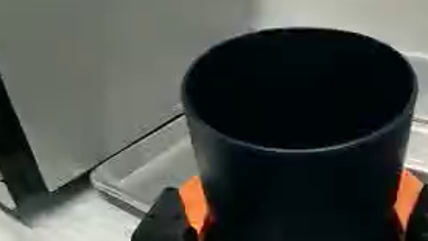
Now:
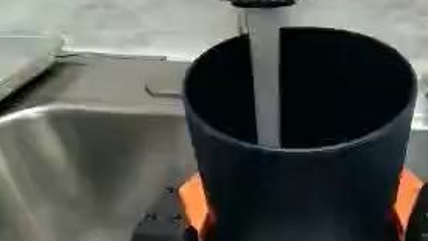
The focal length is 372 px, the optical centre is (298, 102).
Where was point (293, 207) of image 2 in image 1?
on the gripper
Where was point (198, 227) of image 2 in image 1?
on the gripper
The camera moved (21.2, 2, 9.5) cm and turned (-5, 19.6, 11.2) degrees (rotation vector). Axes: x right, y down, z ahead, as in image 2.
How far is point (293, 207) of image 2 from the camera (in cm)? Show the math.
Same point in image 1: it moves with the camera, so can't triangulate
Depth ≈ 9.4 cm
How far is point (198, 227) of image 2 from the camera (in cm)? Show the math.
Same point in image 1: it moves with the camera, so can't triangulate
Depth ≈ 13.8 cm
